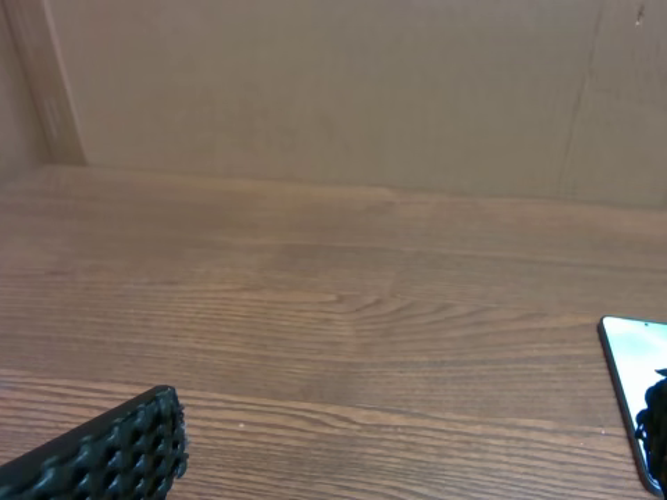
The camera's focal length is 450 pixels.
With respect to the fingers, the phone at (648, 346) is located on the right.
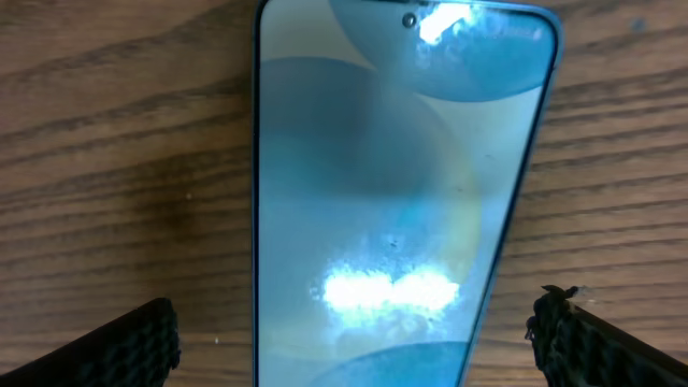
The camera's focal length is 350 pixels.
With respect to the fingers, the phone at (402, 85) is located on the right.
